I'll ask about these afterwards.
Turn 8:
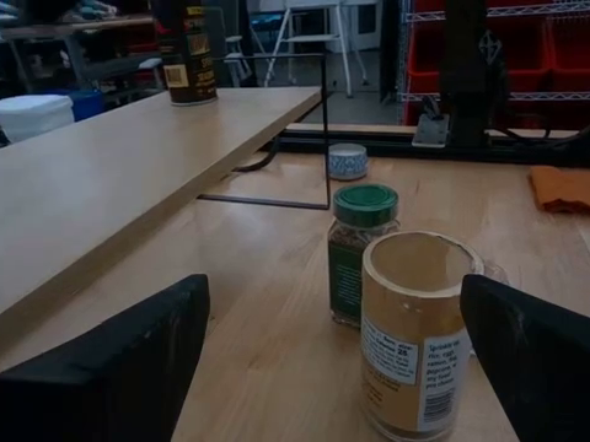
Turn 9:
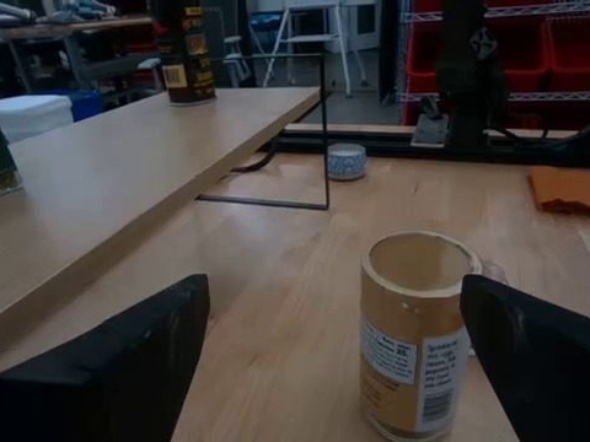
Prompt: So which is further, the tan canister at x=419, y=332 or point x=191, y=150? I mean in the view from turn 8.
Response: Point x=191, y=150

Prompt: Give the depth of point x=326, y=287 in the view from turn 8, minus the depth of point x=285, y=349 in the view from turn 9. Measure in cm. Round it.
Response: 6 cm

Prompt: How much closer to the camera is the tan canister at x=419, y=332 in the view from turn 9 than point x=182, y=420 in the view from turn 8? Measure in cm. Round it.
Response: 7 cm

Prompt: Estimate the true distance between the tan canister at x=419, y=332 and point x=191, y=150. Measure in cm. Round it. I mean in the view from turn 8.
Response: About 19 cm

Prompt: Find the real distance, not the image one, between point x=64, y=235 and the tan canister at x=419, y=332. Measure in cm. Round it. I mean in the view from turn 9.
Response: About 17 cm

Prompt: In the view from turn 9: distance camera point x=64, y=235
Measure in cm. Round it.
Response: About 18 cm

